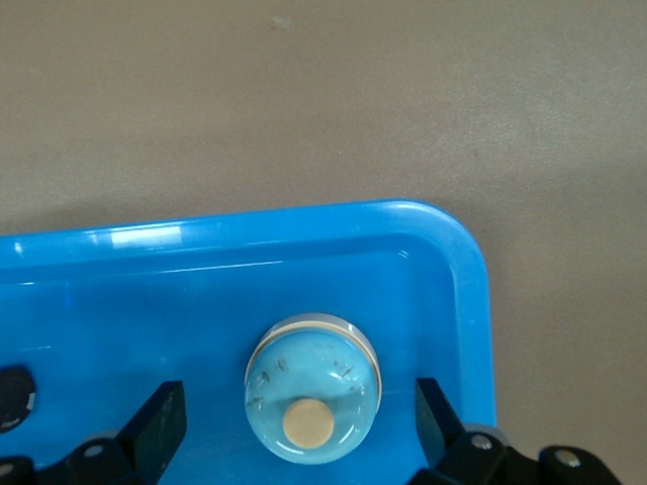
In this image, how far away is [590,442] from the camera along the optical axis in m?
0.193

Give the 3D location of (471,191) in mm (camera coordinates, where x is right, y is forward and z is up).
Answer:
(70, 187, 25)

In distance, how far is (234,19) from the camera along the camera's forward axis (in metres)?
0.186

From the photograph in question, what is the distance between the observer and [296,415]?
15.3 cm

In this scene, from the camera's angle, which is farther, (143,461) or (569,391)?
(569,391)

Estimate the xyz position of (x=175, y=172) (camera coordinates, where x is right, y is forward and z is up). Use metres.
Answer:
(-0.074, 0.193, 0.036)

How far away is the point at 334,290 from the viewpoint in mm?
191

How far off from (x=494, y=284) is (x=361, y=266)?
0.215 feet

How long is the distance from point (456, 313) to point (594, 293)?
81mm

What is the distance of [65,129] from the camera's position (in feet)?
0.637

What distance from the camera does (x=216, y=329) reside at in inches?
7.69

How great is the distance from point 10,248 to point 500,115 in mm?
224

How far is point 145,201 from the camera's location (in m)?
0.195

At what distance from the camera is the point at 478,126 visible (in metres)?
0.184

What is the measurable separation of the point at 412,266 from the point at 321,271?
4.3 centimetres

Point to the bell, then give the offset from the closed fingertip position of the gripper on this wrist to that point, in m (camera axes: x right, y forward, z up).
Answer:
(314, 388), offset (0.006, -0.007, 0.002)

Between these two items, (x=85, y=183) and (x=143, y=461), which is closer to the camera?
(x=143, y=461)
